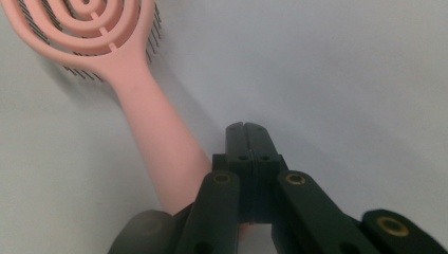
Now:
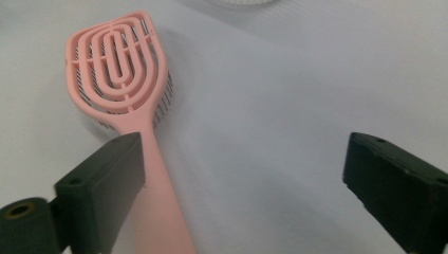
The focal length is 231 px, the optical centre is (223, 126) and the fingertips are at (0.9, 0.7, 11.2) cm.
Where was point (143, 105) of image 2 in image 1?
[128, 40]
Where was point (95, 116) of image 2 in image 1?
[61, 59]
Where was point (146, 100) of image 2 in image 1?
[131, 33]
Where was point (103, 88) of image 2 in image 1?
[64, 20]
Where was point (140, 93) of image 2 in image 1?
[120, 25]
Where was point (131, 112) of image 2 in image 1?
[115, 51]
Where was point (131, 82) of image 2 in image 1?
[104, 10]
